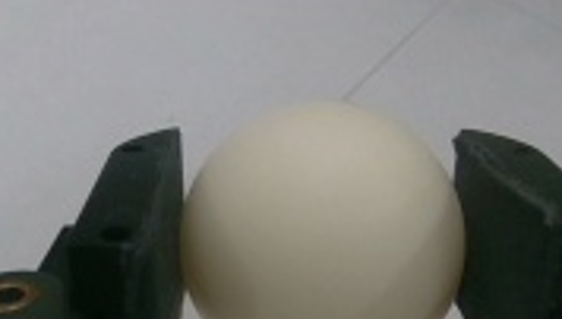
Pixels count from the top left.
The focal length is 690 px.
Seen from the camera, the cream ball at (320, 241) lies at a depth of 9.8 centimeters.
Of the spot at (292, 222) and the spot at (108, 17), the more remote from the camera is the spot at (108, 17).
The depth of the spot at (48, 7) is 26.5 centimeters.
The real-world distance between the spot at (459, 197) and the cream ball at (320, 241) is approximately 2.8 centimeters.
